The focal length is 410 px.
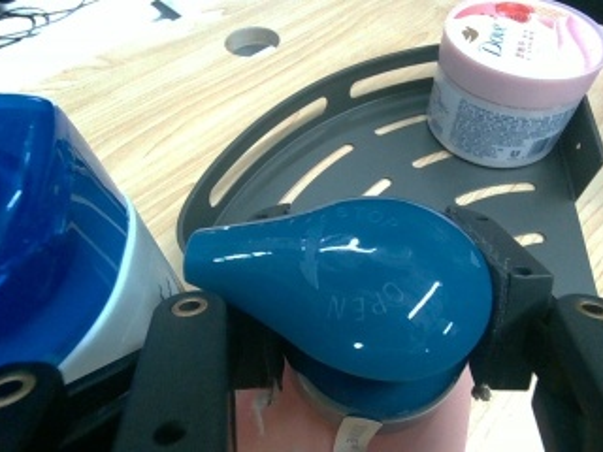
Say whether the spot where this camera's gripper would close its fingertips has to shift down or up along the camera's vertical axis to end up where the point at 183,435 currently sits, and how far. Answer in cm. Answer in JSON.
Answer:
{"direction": "down", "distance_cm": 1.8}

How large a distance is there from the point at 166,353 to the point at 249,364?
0.076ft

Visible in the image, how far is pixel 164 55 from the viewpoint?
37.0 centimetres

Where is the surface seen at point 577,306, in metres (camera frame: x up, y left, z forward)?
(-0.014, -0.048, 0.067)

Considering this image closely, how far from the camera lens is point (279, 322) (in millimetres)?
73

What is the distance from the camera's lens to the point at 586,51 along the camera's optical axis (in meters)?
0.223

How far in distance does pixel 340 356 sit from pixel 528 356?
0.037 meters

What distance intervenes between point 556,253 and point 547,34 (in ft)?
0.430

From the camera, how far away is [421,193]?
0.260 m

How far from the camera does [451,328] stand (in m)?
0.066

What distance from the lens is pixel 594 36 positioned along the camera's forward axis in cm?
23.1

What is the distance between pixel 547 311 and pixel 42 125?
87 mm

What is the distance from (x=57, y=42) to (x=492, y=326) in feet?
6.019

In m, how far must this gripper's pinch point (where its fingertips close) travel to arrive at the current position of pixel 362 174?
0.166

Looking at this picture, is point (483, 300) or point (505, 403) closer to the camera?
point (483, 300)

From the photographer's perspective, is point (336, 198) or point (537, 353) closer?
point (537, 353)

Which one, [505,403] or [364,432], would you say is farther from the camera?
[505,403]

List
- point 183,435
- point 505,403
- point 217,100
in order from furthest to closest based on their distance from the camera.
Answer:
point 217,100
point 505,403
point 183,435

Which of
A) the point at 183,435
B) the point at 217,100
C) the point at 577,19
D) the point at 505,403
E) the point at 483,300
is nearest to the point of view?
the point at 183,435

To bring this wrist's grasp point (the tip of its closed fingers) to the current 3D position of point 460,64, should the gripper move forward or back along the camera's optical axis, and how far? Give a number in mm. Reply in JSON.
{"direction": "forward", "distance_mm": 119}

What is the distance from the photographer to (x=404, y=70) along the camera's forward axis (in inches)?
12.90

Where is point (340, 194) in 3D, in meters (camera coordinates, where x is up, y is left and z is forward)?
(0.020, -0.025, 0.262)

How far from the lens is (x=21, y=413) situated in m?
0.053

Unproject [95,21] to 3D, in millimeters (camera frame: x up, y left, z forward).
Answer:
(773, 776, 1595)

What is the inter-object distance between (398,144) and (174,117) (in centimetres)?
17.0

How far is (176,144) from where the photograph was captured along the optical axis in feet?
0.984

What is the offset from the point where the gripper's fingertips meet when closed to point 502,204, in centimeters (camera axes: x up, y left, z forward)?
(2.1, -11.0, 13.8)
